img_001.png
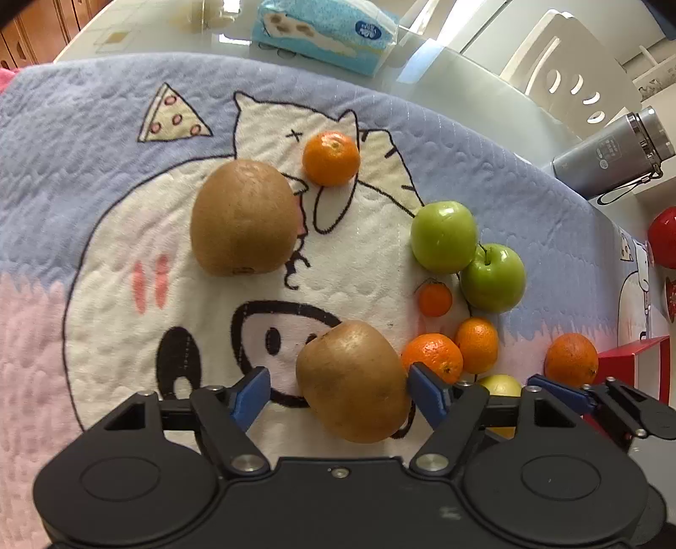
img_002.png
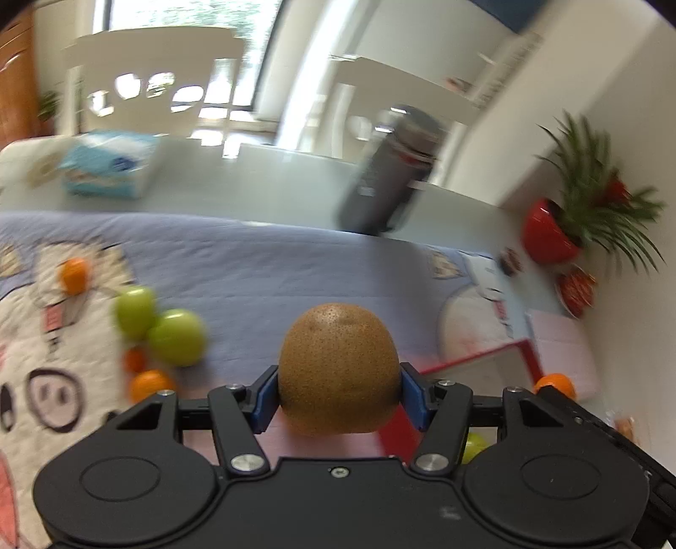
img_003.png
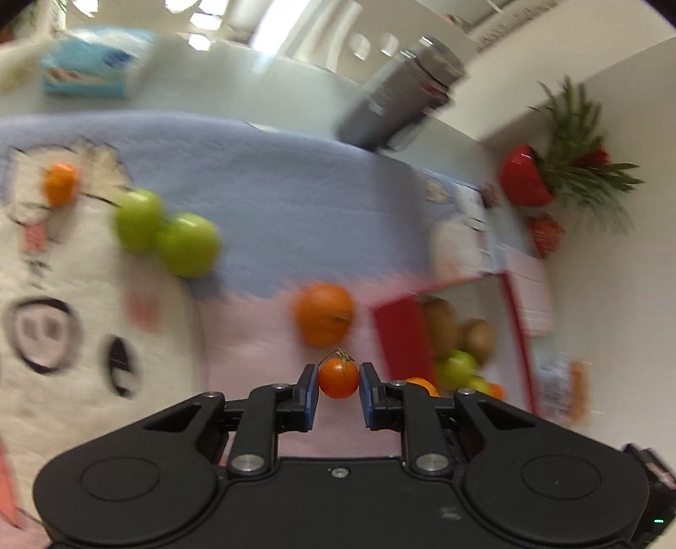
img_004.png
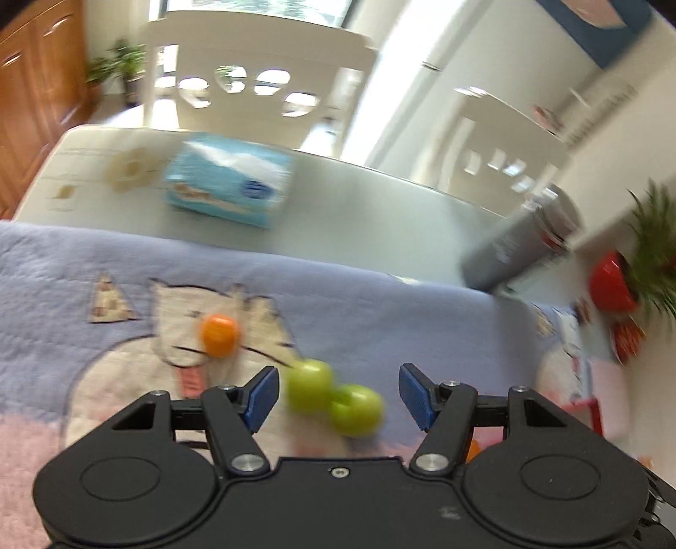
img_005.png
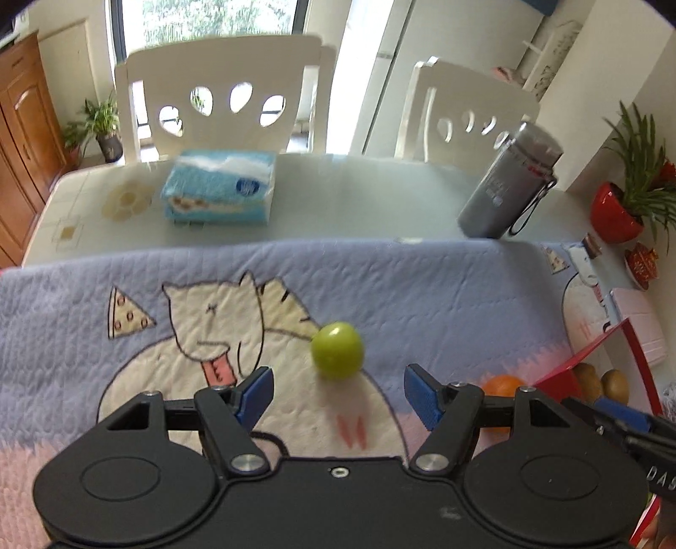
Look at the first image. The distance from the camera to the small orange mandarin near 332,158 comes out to 18.1 cm.
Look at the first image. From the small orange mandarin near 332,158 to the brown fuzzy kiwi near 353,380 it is 12.9 cm.
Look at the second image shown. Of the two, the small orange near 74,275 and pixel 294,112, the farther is pixel 294,112.
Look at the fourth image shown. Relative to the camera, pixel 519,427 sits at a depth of 6.5 cm.
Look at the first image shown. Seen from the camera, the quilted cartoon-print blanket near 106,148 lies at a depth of 15.4 cm.
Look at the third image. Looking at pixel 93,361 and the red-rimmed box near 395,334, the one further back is the red-rimmed box near 395,334.
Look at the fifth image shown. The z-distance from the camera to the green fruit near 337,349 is 25.5 cm.
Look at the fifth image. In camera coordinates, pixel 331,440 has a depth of 25.0 cm.
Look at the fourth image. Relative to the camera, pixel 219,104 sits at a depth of 40.8 cm.
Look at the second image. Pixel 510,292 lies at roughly 53.1 cm from the camera.
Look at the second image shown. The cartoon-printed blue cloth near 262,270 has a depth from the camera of 33.4 cm.
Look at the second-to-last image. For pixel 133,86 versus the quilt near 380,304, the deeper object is pixel 133,86.
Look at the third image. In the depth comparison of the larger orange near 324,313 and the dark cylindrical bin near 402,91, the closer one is the larger orange.
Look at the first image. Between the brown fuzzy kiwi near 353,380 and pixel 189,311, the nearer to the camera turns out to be the brown fuzzy kiwi near 353,380.
